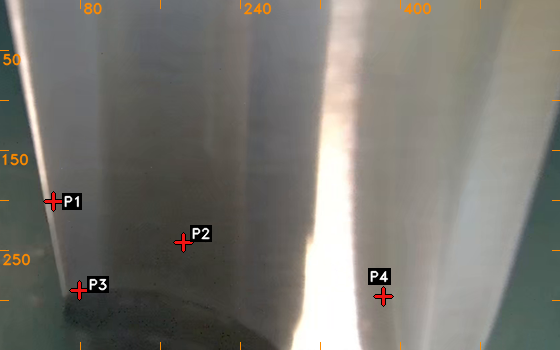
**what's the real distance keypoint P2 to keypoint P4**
1.3 in

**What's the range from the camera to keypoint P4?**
3.0 in

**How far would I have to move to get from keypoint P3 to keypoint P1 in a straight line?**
0.6 in

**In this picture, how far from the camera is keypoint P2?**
2.6 in

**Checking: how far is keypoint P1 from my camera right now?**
2.3 in

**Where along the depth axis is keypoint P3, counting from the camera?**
2.5 in

